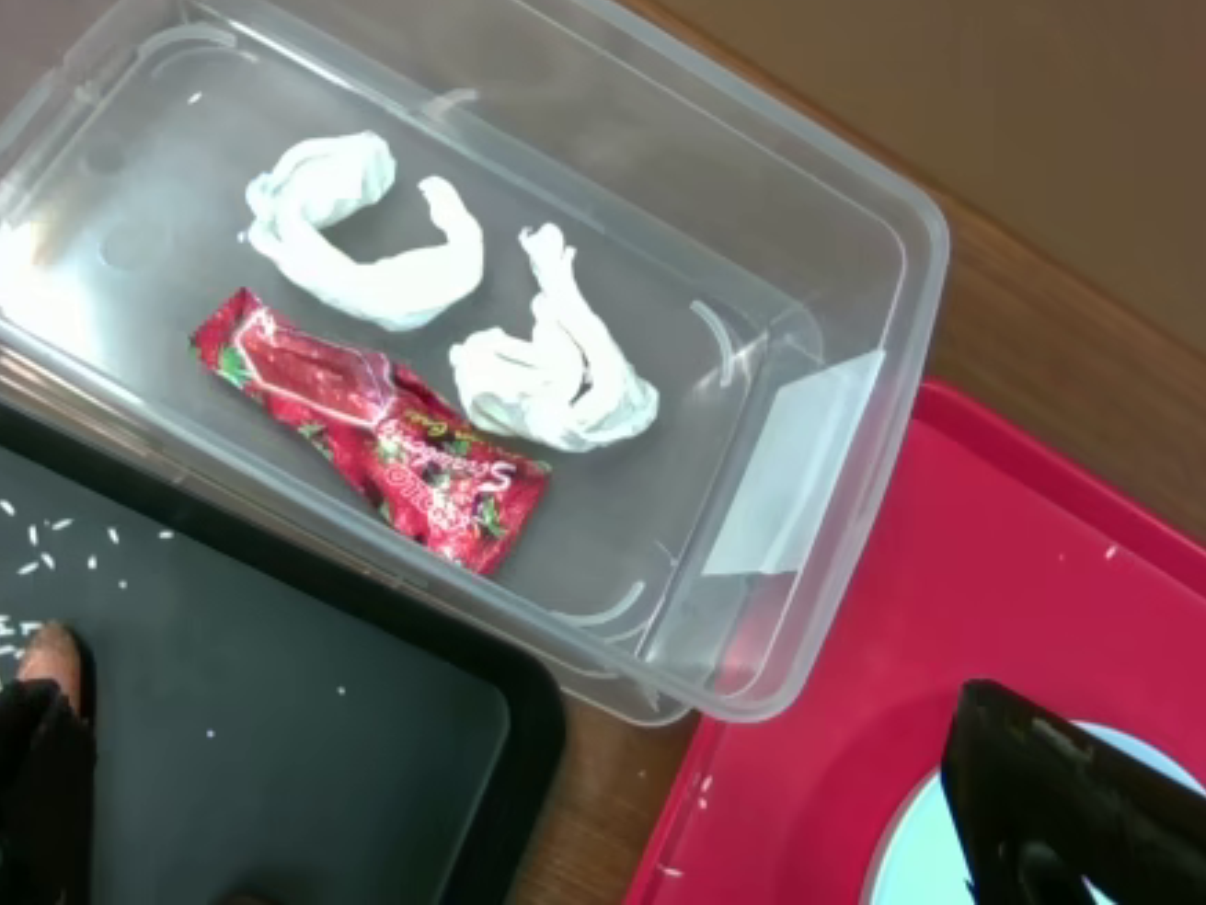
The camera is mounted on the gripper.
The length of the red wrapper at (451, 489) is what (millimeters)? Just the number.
134
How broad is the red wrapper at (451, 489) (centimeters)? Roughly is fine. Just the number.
4
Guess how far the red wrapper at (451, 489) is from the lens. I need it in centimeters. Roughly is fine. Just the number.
32
